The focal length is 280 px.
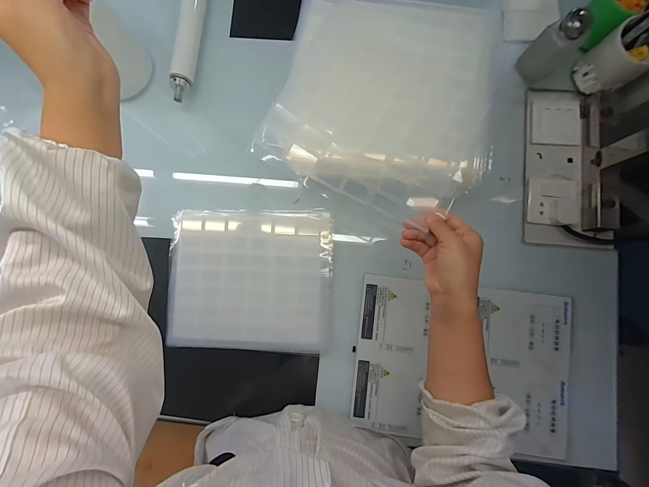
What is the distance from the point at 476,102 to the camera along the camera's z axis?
396mm

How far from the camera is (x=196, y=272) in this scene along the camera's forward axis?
50.6 centimetres

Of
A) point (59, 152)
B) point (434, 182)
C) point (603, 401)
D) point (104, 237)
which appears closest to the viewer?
point (59, 152)

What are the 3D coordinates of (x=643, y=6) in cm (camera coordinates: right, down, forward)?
(55.6, -41.4, 49.6)

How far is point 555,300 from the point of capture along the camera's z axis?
505 mm

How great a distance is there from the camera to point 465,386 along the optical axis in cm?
32.4

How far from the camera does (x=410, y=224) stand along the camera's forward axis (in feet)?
1.202

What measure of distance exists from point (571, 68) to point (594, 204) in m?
0.279

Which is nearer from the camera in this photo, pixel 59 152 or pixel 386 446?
pixel 59 152

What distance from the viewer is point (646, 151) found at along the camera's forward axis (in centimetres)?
43.4

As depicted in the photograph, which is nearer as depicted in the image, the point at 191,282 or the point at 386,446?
the point at 386,446

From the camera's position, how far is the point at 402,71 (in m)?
0.405

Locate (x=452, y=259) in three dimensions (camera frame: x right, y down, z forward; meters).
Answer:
(0.147, 0.019, 0.327)

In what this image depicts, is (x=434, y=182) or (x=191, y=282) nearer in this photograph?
(x=434, y=182)

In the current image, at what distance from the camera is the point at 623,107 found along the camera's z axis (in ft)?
1.789

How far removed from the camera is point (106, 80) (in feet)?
0.810

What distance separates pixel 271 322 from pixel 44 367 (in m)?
0.325

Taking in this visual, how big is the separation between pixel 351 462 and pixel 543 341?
39.4cm

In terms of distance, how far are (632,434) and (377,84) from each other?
997 millimetres

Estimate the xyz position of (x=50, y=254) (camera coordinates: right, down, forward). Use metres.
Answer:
(-0.222, 0.009, 0.230)

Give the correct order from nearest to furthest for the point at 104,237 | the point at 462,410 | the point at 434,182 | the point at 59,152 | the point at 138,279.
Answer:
1. the point at 59,152
2. the point at 104,237
3. the point at 138,279
4. the point at 462,410
5. the point at 434,182

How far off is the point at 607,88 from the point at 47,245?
847mm

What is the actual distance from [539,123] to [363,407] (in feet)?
2.052
